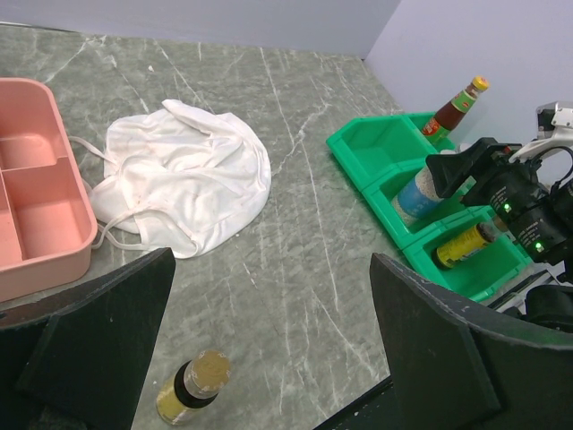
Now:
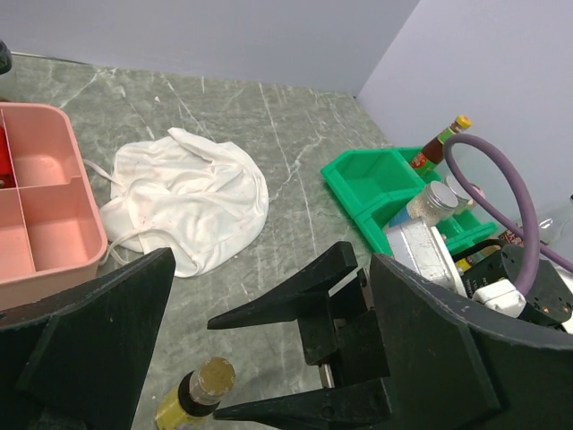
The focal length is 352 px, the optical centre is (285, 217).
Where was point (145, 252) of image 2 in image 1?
[142, 235]
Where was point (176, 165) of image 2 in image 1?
[172, 140]
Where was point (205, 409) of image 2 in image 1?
[203, 401]
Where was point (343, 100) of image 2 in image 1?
[350, 64]
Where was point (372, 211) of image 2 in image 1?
[380, 183]
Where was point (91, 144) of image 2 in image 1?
[82, 120]
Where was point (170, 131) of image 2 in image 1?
[165, 103]
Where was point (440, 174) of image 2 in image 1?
[453, 141]
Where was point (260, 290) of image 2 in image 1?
[262, 269]
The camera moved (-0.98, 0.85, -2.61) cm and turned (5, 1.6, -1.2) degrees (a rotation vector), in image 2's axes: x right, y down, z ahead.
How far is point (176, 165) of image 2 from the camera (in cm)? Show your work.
Same point in image 1: (172, 140)
Lens distortion: small
Corrected for the turn = (172, 140) rotated by (-5, -1.6, 1.2) degrees = (164, 169)
Parallax in x = 164 - 176 = -12 px
Pixels from centre = 164 - 285 = -121 px
Depth = (focal length * move right - pixels from centre * move ahead) / parallax = (352 * (-0.98) - (-121) * (-2.61)) / (-12) = (-344.96 - 315.81) / (-12) = -660.77 / (-12) = 55.1 cm
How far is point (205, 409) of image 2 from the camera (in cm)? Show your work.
Same point in image 1: (203, 401)
Lens distortion: small
Corrected for the turn = (203, 401) rotated by (-5, -1.6, 1.2) degrees = (184, 442)
Parallax in y = 442 - 409 = 33 px
Pixels from centre = 442 - 217 = 225 px
Depth = (focal length * move down - pixels from centre * move ahead) / parallax = (352 * 0.85 - 225 * (-2.61)) / 33 = (299.2 - (-587.25)) / 33 = 886.45 / 33 = 26.9 cm
